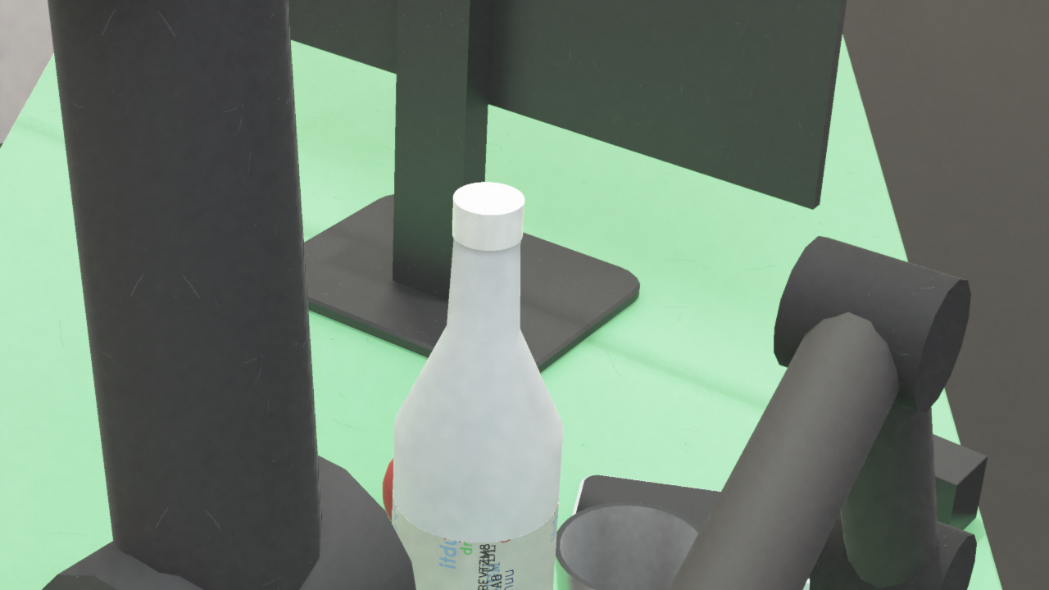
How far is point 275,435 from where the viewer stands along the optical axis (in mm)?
726

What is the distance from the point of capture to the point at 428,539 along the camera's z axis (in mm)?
920

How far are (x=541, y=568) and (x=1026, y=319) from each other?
7.817ft

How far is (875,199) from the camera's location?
156.3 cm

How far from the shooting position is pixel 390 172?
61.55 inches

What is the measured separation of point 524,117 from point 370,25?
0.322 metres

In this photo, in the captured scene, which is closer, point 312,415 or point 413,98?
point 312,415

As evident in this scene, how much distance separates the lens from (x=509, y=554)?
92.1cm

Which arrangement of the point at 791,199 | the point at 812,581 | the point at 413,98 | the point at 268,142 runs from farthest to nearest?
1. the point at 413,98
2. the point at 791,199
3. the point at 812,581
4. the point at 268,142

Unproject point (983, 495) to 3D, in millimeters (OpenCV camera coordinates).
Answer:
(614, 268, 2776)

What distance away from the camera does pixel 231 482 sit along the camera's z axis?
0.723m

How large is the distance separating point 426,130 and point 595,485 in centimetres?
27.0

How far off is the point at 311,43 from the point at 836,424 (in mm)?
730

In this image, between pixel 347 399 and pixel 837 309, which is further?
pixel 347 399

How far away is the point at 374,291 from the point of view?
1.385 meters

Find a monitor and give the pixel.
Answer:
[578, 77]

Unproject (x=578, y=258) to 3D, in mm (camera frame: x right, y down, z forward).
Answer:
(37, -25, 1439)

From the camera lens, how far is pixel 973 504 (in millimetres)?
1194
